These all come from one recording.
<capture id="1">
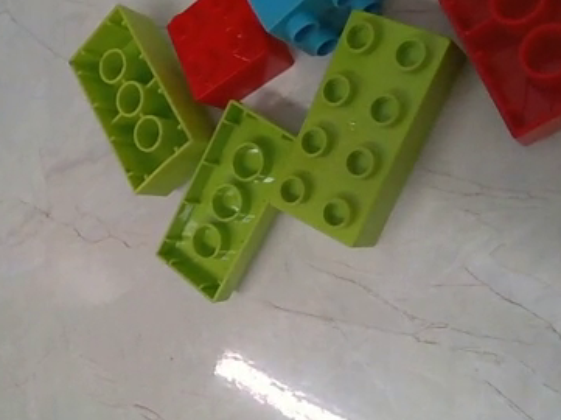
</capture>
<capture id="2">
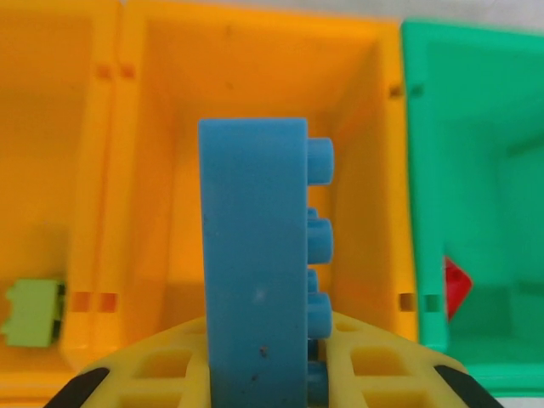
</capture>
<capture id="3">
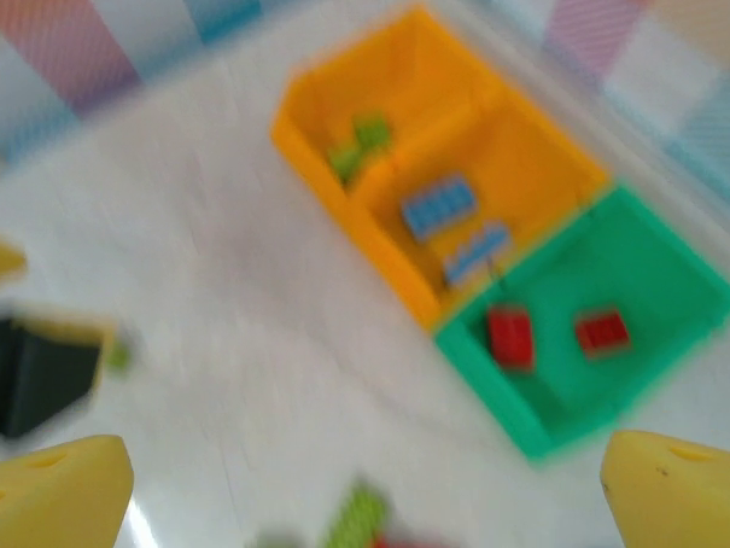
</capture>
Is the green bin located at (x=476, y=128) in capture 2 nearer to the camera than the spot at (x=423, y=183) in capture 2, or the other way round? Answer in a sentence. Between the spot at (x=423, y=183) in capture 2 and the green bin located at (x=476, y=128) in capture 2, the one that comes first in depth is the spot at (x=423, y=183) in capture 2.
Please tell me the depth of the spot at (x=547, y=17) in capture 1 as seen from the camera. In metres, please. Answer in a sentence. Along the camera's viewing axis, the spot at (x=547, y=17) in capture 1 is 0.160 metres out.
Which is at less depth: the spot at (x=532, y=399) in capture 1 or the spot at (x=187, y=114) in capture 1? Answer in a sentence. Between the spot at (x=532, y=399) in capture 1 and the spot at (x=187, y=114) in capture 1, the lens is nearest to the spot at (x=532, y=399) in capture 1.
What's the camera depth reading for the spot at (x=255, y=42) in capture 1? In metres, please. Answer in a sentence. The distance between the camera and the spot at (x=255, y=42) in capture 1 comes out to 0.201 metres.
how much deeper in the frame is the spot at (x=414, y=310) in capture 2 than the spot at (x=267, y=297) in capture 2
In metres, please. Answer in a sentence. The extra depth of the spot at (x=414, y=310) in capture 2 over the spot at (x=267, y=297) in capture 2 is 0.069 metres.
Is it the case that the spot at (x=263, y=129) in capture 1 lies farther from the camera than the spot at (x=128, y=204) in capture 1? no
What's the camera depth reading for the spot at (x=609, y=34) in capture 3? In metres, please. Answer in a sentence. The spot at (x=609, y=34) in capture 3 sits 0.460 metres from the camera.
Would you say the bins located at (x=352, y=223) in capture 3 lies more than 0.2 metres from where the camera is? yes
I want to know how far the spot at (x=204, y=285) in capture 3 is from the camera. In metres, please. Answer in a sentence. The z-distance from the camera to the spot at (x=204, y=285) in capture 3 is 0.431 metres.
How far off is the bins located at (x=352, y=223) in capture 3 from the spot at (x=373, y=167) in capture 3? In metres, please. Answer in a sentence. The spot at (x=373, y=167) in capture 3 and the bins located at (x=352, y=223) in capture 3 are 0.053 metres apart.
